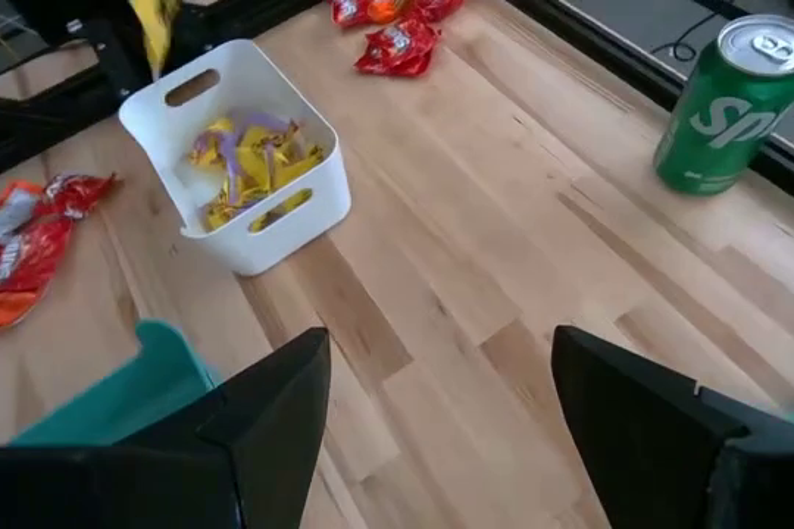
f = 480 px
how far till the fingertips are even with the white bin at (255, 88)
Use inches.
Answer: 15.7 in
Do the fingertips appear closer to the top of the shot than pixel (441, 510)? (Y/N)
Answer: Y
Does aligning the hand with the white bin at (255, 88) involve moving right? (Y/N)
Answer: N
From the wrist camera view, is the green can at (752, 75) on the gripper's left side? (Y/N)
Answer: N
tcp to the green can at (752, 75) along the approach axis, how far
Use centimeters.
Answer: 21.3 cm
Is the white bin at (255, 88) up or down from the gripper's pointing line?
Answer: up
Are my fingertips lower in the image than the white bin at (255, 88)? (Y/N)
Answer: Y
